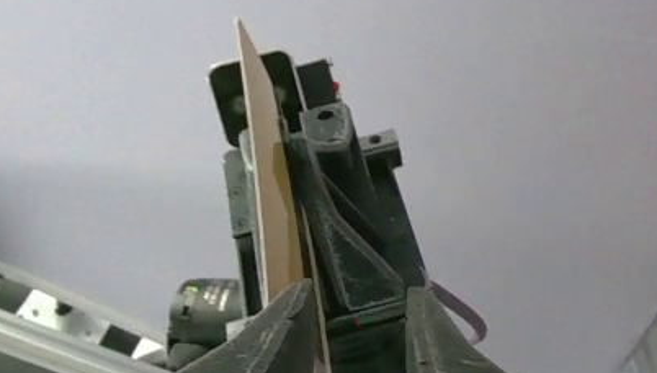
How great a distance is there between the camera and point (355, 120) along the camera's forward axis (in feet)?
2.12

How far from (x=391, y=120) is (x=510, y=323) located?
24.3 centimetres

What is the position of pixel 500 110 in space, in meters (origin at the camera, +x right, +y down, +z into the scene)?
(0.151, -0.066, 0.613)

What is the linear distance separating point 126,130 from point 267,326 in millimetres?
623

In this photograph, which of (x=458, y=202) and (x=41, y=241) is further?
(x=41, y=241)

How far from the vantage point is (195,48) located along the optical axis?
2.144ft

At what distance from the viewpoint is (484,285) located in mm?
689

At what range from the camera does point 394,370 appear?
33.8cm

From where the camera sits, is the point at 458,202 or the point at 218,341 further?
the point at 458,202

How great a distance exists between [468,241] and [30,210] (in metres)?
0.47

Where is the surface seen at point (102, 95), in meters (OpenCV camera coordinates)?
(-0.214, -0.086, 0.699)

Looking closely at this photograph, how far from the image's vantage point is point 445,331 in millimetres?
111

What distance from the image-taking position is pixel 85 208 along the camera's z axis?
0.76m

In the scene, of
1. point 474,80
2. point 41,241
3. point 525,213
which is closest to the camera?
point 474,80

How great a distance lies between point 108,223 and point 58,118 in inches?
4.62

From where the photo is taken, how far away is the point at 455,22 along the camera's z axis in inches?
23.20

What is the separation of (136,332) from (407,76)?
438 mm

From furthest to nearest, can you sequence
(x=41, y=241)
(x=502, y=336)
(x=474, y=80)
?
(x=41, y=241) > (x=502, y=336) > (x=474, y=80)

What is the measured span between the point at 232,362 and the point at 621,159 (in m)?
0.58

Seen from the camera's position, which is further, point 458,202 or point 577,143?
point 458,202

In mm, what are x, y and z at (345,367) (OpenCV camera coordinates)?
(9, 86, 334)

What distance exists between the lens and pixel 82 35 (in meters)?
0.68

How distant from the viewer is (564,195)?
0.63 m
